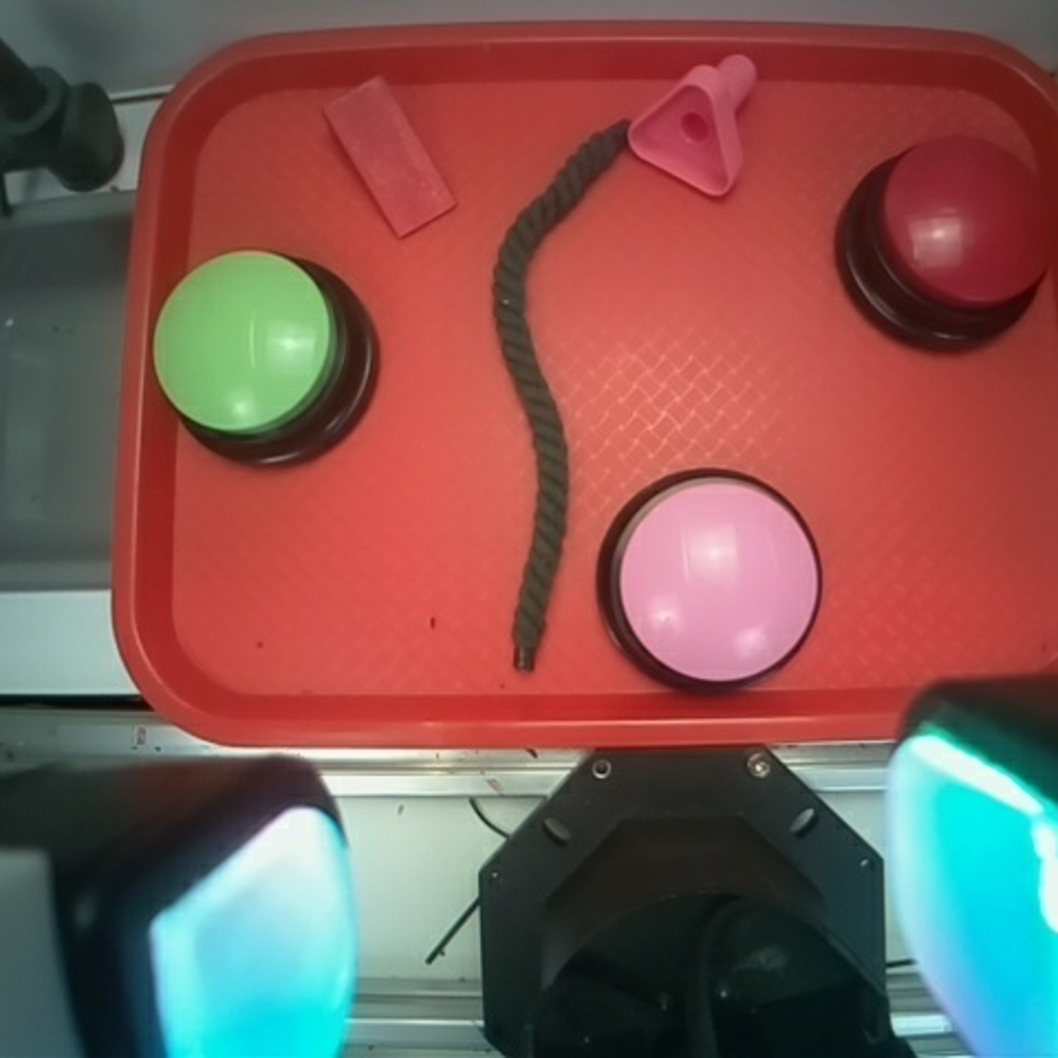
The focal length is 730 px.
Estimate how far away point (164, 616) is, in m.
0.288
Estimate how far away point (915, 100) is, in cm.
31.6
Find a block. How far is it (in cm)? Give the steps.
Pixel: (391, 157)
Opposite edges: (357, 175), (418, 139)
Apparent size = sqrt((418 - 357)^2 + (175 - 139)^2) = 71 px
Actual size: about 3.0 cm
Distance from the camera = focal length * actual size / apparent size = 730 * 3.0 / 71 = 30.8 cm
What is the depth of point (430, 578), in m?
0.295
